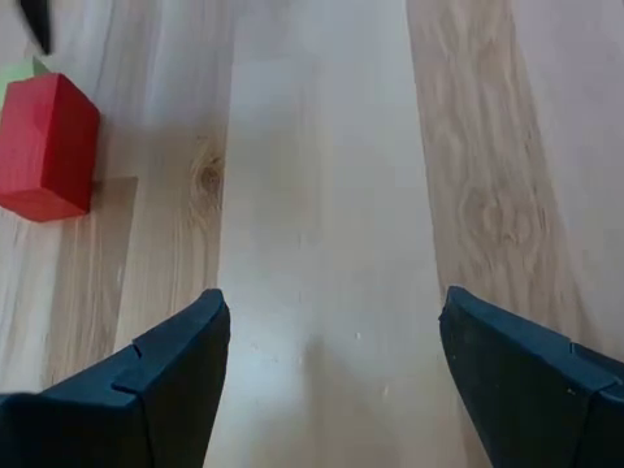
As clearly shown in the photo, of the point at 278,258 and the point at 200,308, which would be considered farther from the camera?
the point at 278,258

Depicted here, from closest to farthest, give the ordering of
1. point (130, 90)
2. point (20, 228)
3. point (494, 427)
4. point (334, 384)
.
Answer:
point (494, 427) → point (334, 384) → point (20, 228) → point (130, 90)

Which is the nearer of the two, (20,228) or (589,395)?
(589,395)

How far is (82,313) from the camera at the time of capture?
0.586 ft

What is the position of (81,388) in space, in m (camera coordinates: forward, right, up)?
(0.057, -0.032, -0.022)

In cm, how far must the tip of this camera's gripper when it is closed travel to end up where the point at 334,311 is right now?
5.4

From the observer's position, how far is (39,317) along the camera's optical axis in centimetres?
18.1

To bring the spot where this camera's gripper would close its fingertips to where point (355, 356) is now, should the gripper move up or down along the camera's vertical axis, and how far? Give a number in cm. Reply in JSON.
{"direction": "down", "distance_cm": 2.5}

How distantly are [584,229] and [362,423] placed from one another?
0.109 metres

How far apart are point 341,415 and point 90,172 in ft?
0.524

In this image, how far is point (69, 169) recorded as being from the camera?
18.7 centimetres

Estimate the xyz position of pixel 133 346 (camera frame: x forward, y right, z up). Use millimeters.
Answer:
(72, -31, -20)

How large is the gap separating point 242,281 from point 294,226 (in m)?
0.031

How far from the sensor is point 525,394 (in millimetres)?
73

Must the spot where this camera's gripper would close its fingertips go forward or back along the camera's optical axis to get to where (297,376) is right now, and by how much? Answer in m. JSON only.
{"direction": "forward", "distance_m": 0.047}

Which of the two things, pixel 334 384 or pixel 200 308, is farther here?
pixel 334 384

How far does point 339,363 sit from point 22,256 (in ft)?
0.515

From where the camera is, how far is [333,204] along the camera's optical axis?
0.179m

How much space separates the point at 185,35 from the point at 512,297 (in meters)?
0.206

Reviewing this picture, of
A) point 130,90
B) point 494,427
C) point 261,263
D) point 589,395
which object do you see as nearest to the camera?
point 589,395

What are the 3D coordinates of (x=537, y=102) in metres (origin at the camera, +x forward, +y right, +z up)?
(0.181, 0.095, 0.056)

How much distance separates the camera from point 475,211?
0.553 feet

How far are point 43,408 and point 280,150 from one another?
16.4 centimetres

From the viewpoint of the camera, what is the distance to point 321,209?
179mm

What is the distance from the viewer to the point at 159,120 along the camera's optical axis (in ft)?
0.686

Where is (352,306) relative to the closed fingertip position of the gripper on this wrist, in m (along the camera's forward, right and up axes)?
(0.053, 0.010, -0.008)

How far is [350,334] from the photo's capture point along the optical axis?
0.523 ft
